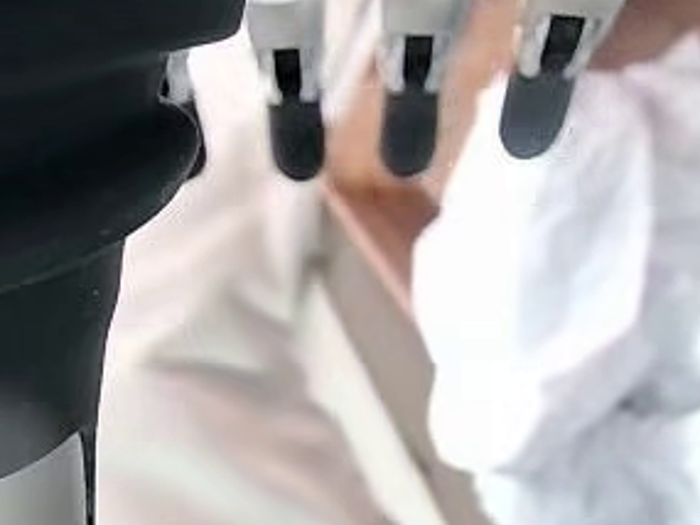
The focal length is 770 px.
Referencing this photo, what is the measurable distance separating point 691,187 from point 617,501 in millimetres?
193

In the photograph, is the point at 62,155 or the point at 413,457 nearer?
the point at 62,155

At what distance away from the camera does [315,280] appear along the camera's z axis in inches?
24.59

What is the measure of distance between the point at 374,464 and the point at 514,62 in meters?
0.37

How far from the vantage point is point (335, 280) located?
2.012 ft

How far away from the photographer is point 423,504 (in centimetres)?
48.2

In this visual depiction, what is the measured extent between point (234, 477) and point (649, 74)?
0.37 metres

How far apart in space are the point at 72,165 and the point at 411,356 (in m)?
0.49

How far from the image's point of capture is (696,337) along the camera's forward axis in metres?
0.43

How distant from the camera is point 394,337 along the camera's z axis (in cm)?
55.6

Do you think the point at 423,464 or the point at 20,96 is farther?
the point at 423,464

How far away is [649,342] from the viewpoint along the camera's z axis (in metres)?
0.43

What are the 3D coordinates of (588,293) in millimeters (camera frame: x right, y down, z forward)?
(137, 19, 457)

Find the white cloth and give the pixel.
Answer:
(630, 352)

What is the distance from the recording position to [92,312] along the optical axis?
6.9cm

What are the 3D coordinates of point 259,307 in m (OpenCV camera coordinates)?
(-0.071, 0.036, 0.604)

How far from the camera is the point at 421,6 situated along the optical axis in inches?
6.09

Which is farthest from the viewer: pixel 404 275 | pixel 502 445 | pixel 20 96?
pixel 404 275
